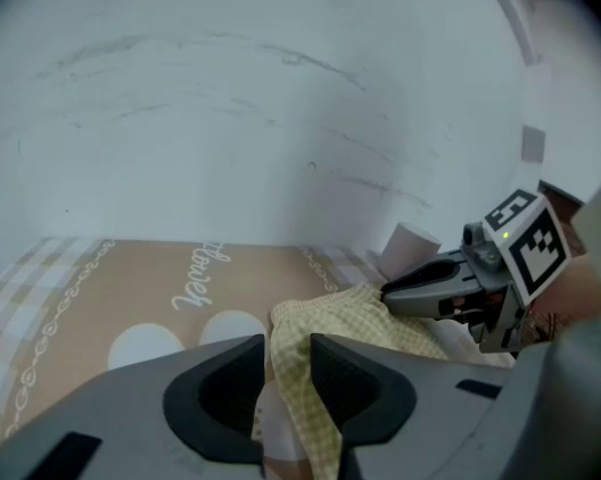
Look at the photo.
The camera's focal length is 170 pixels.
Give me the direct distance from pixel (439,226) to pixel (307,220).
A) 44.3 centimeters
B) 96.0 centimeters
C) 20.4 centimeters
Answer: A
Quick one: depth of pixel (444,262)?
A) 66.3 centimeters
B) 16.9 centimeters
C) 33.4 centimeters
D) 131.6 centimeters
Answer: B
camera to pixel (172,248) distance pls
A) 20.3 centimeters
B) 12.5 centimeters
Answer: A
